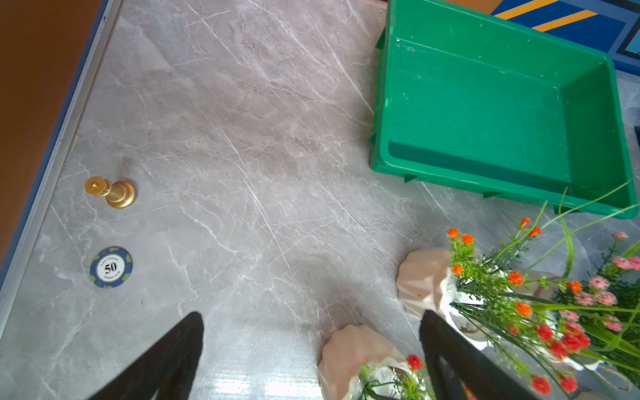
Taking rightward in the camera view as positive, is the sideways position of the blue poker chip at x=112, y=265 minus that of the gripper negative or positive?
Negative
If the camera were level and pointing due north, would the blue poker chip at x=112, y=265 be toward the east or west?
West
